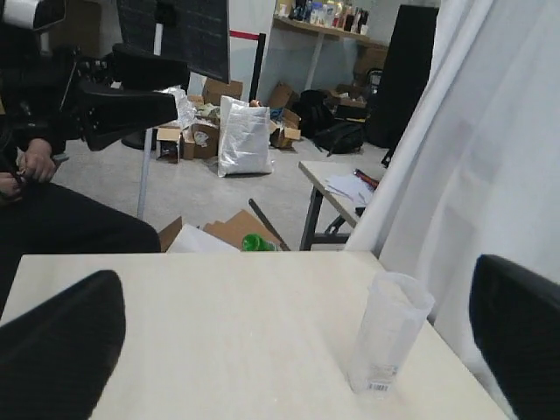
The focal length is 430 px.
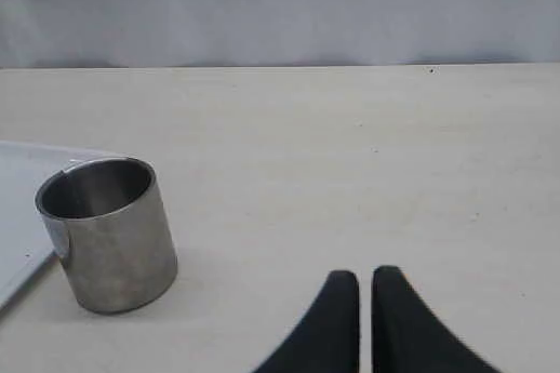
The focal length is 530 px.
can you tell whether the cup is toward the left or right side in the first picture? Right.
